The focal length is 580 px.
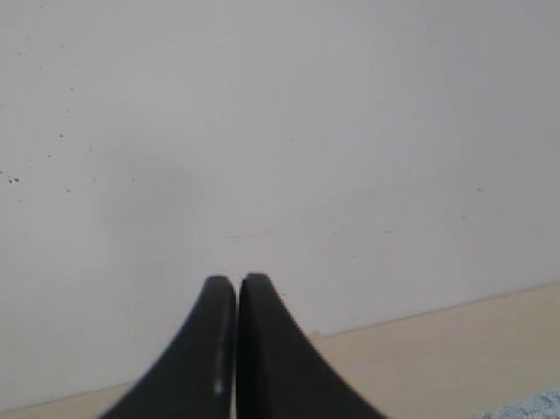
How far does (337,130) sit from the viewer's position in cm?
62.2

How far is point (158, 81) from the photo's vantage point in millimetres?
628

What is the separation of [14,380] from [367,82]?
0.644 m

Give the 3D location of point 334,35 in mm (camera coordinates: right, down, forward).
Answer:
(54, -174, 575)

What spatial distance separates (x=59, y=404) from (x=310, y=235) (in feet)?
1.524

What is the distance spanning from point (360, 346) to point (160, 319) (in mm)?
264

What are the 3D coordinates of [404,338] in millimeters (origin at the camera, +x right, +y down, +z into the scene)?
(137, 141, 670)

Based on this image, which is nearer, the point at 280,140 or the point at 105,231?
the point at 280,140

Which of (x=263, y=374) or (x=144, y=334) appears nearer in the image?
(x=263, y=374)

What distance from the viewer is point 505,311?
0.642 m

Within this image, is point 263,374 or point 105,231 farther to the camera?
point 105,231

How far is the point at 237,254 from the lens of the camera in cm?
71.8

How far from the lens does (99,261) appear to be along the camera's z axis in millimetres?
752

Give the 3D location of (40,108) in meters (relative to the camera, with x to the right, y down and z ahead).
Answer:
(-0.281, -0.118, 0.662)

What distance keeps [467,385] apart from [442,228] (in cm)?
16.5

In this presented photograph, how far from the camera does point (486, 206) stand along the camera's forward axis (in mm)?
630

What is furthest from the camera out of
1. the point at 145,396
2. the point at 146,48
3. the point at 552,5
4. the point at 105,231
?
the point at 105,231

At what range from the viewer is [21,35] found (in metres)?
0.619

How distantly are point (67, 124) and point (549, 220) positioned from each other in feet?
1.770

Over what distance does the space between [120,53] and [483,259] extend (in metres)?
0.455

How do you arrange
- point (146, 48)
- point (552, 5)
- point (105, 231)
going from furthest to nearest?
1. point (105, 231)
2. point (146, 48)
3. point (552, 5)

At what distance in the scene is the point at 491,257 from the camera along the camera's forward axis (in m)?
0.654

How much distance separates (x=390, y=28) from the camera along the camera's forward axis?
56.3cm
